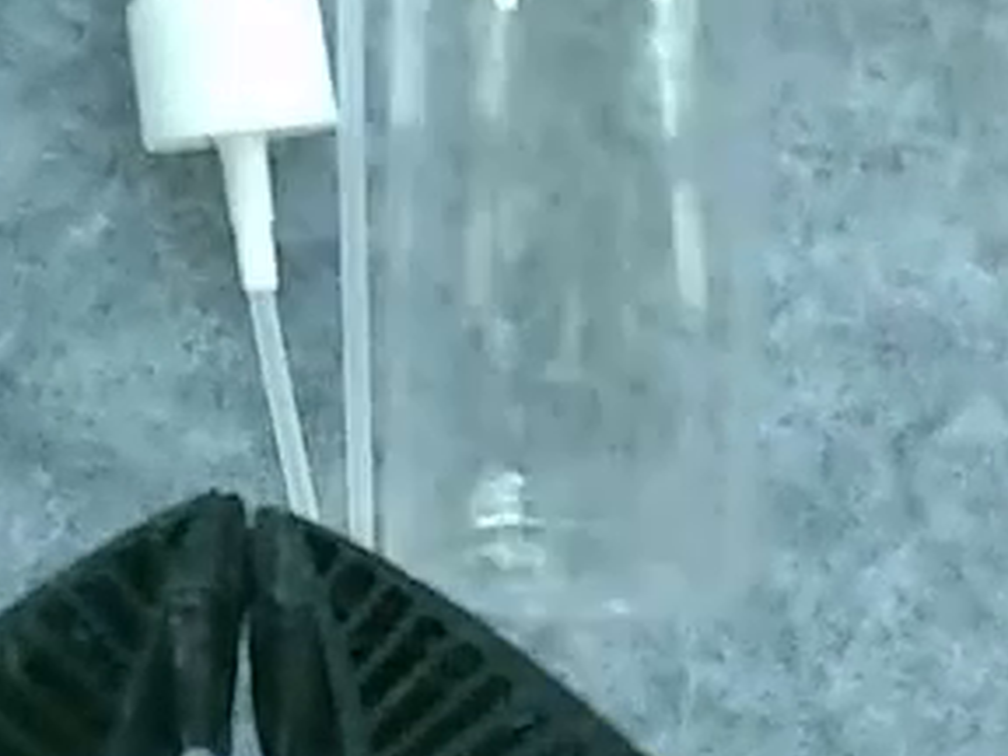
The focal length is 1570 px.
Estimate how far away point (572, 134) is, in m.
0.20
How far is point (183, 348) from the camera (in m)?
0.19
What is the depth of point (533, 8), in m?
0.20
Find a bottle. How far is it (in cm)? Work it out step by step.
Pixel: (575, 22)
Edges: (386, 80), (757, 88)
Size in the image = sqrt((757 - 386)^2 + (88 - 80)^2) = 371 px
Actual size: about 4.7 cm
Distance = focal length * actual size / size in the image = 1570 * 4.7 / 371 = 19.9 cm
